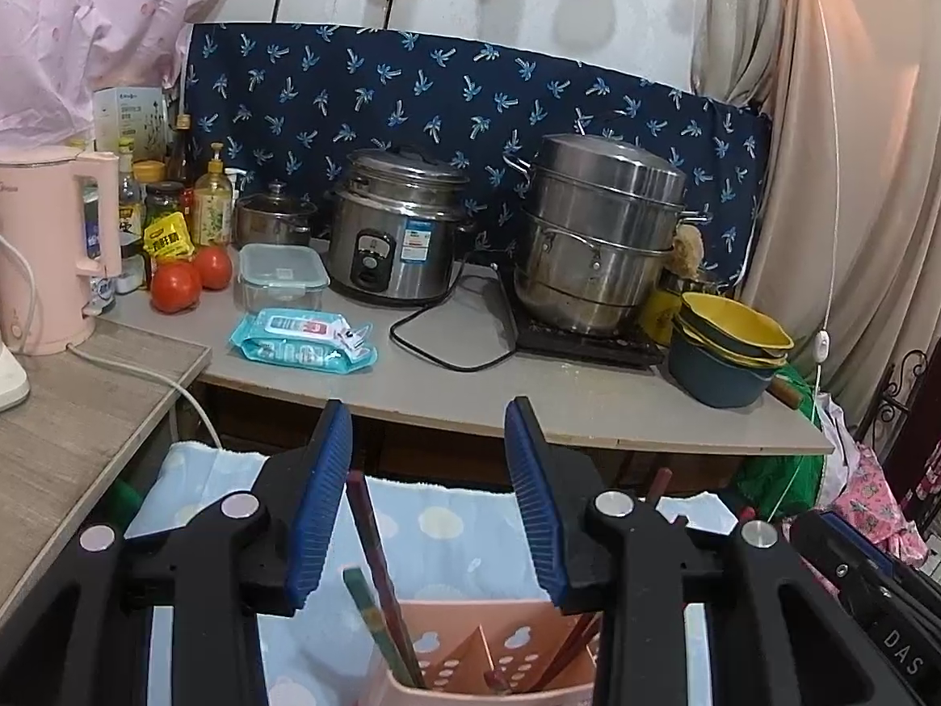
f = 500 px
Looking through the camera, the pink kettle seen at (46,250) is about 462 millimetres away.
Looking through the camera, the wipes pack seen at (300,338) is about 662 millimetres away.
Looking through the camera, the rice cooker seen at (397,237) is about 859 millimetres away.
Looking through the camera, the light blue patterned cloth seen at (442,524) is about 464 millimetres away.
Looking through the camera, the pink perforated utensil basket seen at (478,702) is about 175 millimetres away.
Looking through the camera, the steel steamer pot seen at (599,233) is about 771 millimetres away.
